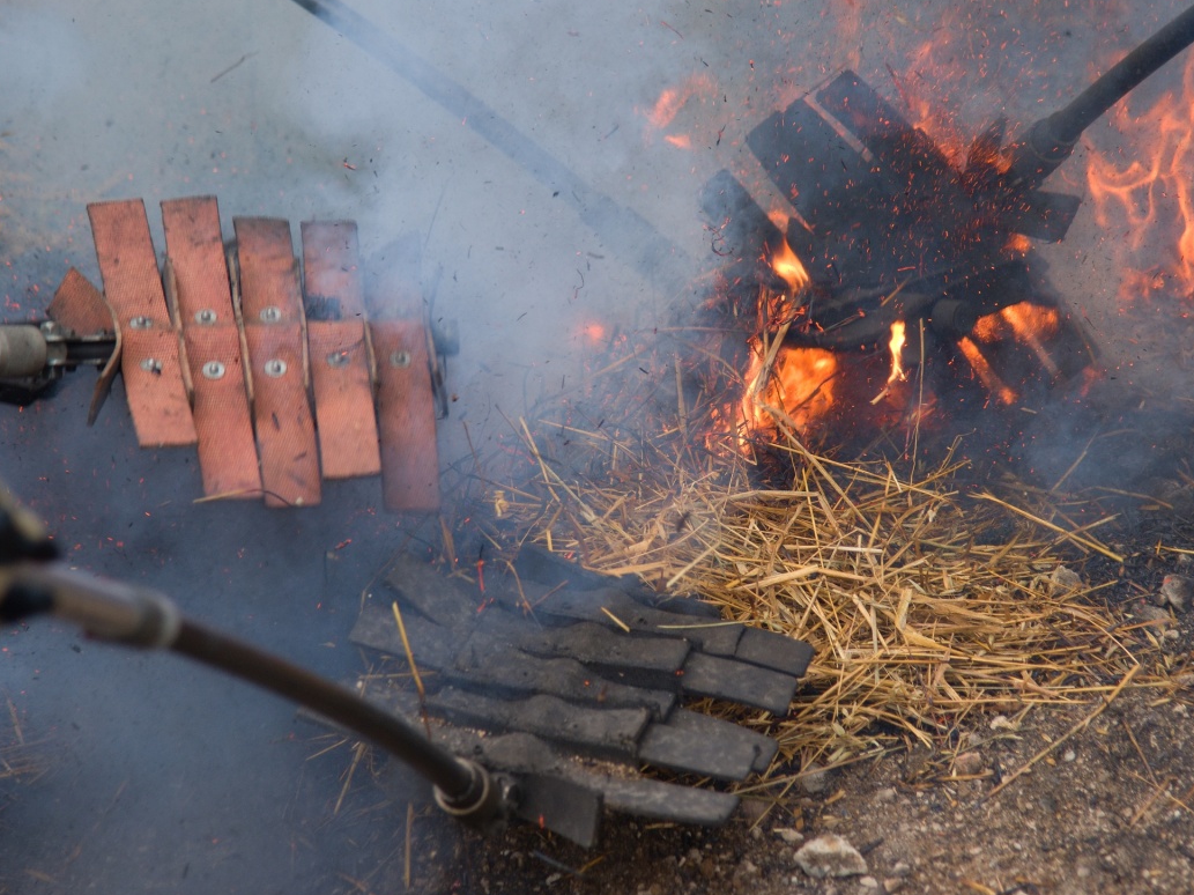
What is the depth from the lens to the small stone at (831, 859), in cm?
304.1
